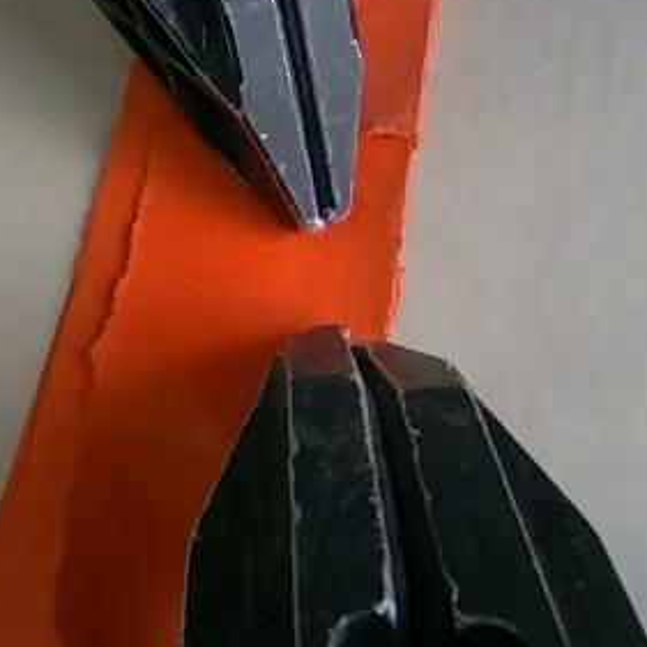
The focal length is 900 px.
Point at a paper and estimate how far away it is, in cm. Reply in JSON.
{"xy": [226, 330], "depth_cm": 11.0}
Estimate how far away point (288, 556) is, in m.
0.061
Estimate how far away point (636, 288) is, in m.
0.113
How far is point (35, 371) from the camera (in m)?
0.108
